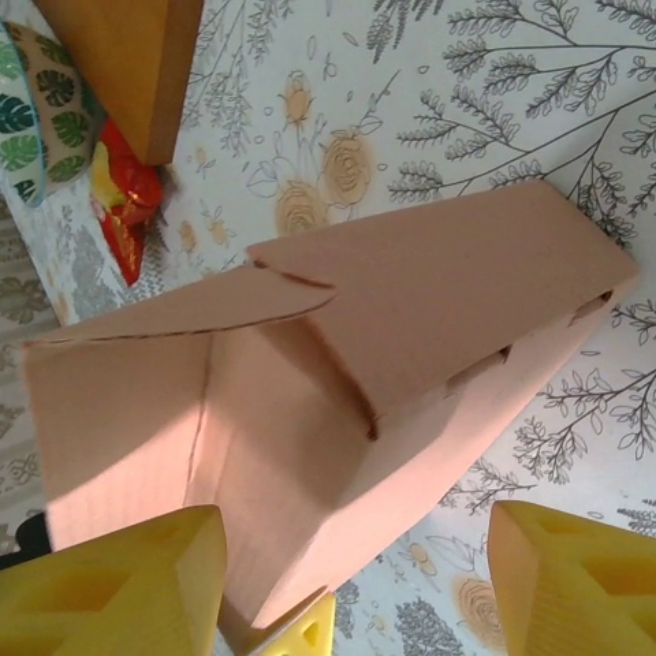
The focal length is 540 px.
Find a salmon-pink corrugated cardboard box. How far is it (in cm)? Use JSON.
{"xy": [312, 390], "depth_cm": 9.4}
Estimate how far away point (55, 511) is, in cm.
10.3
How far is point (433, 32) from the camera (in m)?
0.169
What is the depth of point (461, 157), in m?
0.175
